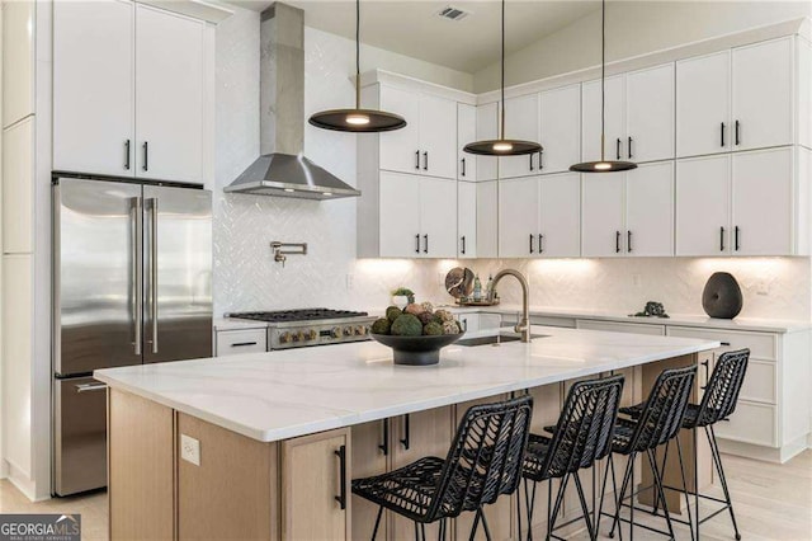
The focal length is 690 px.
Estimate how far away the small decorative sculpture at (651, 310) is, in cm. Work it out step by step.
Endpoints: (629, 315), (668, 317)
True size ≈ 31.1 cm
Size in pixels = √((668 - 629)² + (317 - 315)²) = 39 px
Depth = focal length × true size / size in pixels = 690 × 31.1 / 39 = 550.2 cm
